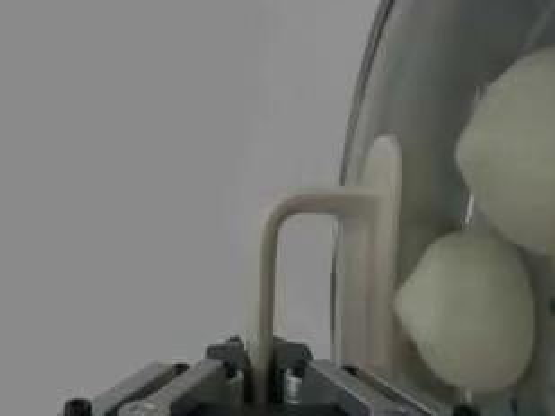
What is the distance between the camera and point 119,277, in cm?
I'd estimate 53.1 cm.
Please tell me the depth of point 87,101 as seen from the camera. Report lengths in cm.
The camera is 51.2 cm from point 87,101.
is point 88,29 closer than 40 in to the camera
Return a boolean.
True
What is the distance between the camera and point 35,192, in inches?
About 20.2 in from the camera.
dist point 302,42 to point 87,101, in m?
My estimate is 0.197 m.
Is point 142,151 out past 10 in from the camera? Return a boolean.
True
